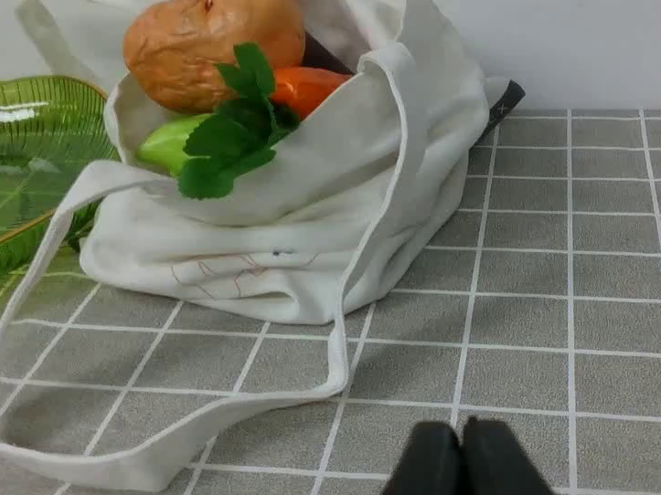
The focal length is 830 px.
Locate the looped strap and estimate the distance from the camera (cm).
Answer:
(197,422), 33.3 cm

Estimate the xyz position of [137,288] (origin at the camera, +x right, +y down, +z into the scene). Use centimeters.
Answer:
(-9.5, 2.0, 42.6)

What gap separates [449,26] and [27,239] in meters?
0.253

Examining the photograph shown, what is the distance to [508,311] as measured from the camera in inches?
15.81

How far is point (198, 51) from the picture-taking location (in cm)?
41.5

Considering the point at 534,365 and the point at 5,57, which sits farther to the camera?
the point at 5,57

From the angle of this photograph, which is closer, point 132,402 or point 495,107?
point 132,402

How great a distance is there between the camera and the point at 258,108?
0.392m

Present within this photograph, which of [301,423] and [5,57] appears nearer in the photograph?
[301,423]

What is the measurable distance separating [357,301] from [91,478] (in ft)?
0.463

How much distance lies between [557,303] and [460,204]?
110 millimetres

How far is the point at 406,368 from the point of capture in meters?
0.375

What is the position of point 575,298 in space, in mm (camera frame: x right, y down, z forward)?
(123, 25, 406)

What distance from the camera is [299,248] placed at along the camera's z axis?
40.4cm

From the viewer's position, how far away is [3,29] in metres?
0.629

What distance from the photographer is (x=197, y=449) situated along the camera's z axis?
13.33 inches

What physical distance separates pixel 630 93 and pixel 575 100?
3.8 centimetres

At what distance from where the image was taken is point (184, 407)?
1.209ft
